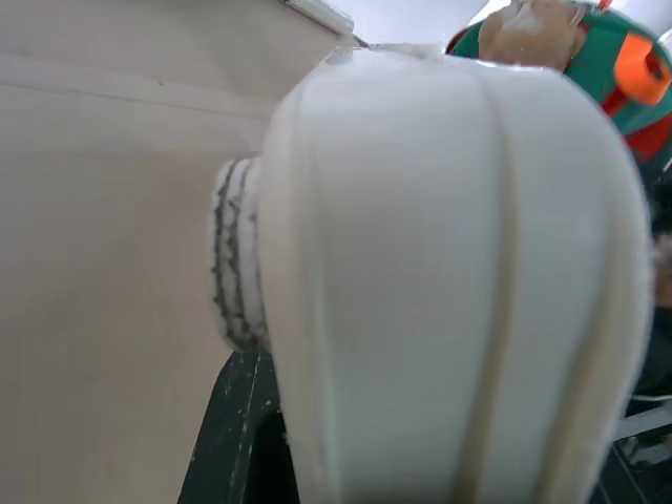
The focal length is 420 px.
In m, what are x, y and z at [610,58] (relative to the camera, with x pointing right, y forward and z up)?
(0.215, 0.320, 0.153)

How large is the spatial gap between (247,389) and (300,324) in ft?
0.061

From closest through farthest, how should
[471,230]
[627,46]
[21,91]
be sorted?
[471,230]
[21,91]
[627,46]

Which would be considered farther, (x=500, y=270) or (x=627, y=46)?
(x=627, y=46)

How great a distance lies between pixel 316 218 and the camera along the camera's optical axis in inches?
2.22

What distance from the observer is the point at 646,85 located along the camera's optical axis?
0.310 m

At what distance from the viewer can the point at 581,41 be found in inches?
12.90

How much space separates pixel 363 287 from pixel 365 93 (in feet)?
0.100

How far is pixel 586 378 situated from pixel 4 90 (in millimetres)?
244

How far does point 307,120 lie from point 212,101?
272mm

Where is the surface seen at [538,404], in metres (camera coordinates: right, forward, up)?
(0.028, 0.057, -0.021)

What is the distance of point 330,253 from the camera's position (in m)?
0.056

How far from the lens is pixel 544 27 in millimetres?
328

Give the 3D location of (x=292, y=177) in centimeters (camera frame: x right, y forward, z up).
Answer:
(-0.6, 5.8, 1.1)

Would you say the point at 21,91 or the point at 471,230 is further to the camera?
the point at 21,91

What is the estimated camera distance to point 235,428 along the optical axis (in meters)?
0.062

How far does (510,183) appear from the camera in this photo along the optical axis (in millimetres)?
57

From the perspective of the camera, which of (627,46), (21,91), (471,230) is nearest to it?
(471,230)

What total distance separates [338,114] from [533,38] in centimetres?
34.7

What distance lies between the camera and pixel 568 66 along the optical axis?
0.334m

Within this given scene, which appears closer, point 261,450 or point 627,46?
point 261,450

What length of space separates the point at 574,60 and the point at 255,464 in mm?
389

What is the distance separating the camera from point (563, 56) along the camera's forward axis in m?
0.330
